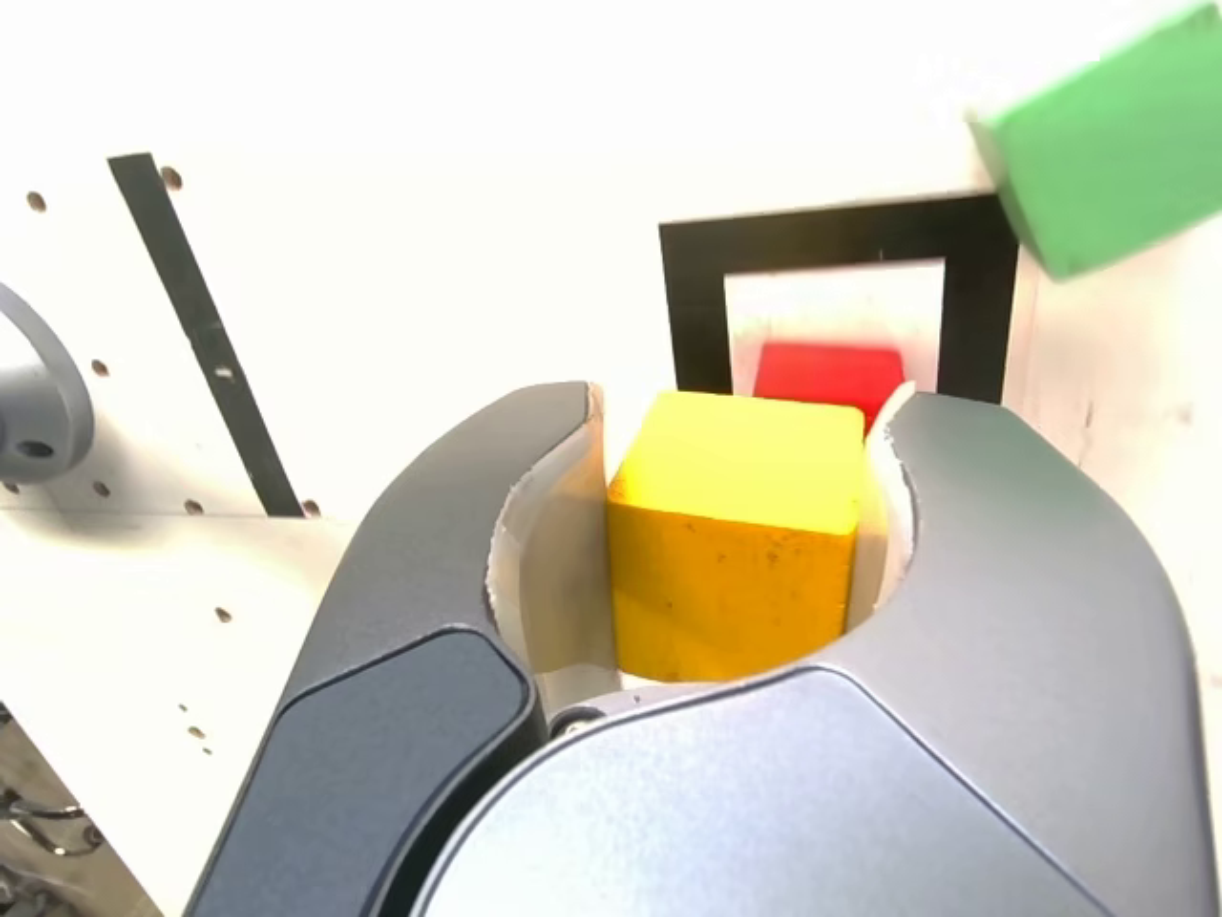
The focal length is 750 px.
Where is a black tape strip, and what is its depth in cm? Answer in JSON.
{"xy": [138, 176], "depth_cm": 25.7}
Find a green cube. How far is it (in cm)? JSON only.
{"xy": [1104, 163], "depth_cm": 15.1}
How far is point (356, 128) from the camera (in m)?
0.229
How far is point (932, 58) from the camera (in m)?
0.183
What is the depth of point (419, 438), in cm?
28.4
